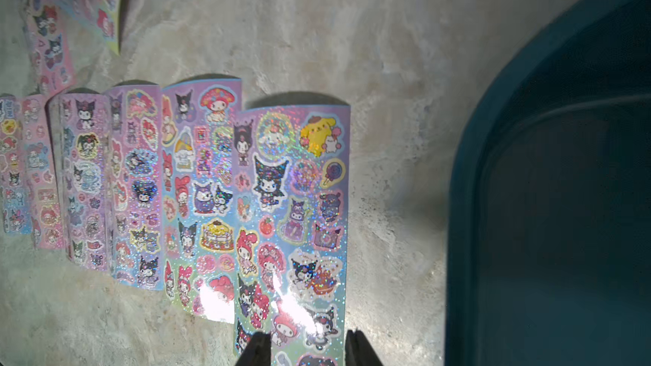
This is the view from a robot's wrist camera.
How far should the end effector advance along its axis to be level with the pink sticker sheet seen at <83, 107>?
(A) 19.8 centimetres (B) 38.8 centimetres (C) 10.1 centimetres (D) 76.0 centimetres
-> (A) 19.8 centimetres
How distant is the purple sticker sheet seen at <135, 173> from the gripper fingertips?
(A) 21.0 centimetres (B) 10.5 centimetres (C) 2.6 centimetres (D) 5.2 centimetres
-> (A) 21.0 centimetres
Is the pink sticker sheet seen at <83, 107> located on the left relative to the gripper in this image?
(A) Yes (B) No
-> (A) Yes
